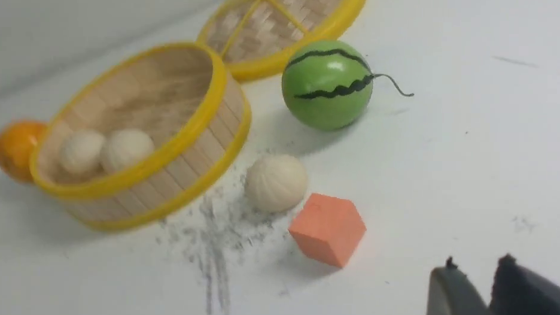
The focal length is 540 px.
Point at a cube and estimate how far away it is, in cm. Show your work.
Position in the image: (326, 229)
Edge pixels: (310, 257), (344, 199)
Apparent size = √((344 - 310)² + (257 - 199)²) = 67 px
Actual size ≈ 4.9 cm
Distance = focal length × actual size / apparent size = 540 × 4.9 / 67 = 39.5 cm
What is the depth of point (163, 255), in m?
0.470
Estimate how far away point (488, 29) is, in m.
0.471
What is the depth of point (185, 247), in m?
0.464
